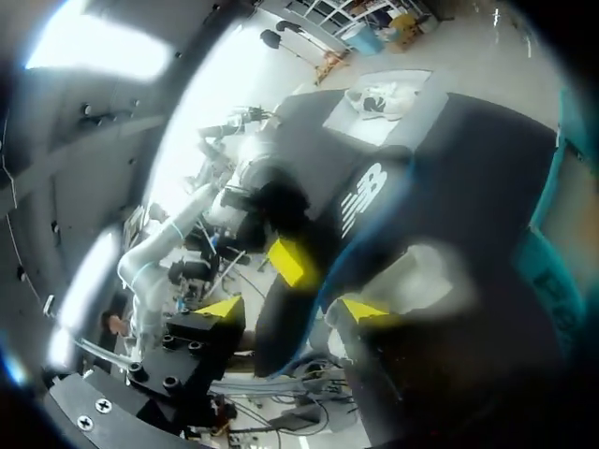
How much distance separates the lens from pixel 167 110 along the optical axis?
10.164 feet

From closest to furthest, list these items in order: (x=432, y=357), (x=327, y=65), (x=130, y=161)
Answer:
(x=432, y=357), (x=130, y=161), (x=327, y=65)

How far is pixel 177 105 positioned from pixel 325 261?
14.943 feet

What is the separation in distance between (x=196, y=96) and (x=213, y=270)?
146.99 inches

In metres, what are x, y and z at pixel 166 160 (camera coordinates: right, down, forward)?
(-2.880, -1.503, 3.624)

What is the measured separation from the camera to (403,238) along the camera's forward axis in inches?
14.51

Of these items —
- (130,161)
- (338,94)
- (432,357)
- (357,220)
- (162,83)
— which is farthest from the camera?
(130,161)

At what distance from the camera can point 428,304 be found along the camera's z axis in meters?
0.27

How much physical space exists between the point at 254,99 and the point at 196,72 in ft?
5.00

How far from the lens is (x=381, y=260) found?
399 mm

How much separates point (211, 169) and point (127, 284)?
1528 mm

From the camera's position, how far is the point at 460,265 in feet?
0.80

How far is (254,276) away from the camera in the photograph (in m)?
2.85

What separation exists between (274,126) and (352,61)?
3.05 m

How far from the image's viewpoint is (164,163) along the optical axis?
11.935ft

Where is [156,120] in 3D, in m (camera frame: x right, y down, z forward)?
(-2.978, -2.326, 3.076)

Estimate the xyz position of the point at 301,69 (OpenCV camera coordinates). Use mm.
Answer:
(194, -3586, 3460)

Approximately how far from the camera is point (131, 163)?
10.805 feet

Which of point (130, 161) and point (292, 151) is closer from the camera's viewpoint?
point (292, 151)

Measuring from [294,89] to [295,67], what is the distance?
55.6cm

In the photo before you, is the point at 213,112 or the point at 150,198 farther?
the point at 150,198

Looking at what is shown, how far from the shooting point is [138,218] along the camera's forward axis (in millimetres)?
3581

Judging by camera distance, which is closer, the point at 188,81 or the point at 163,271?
the point at 163,271
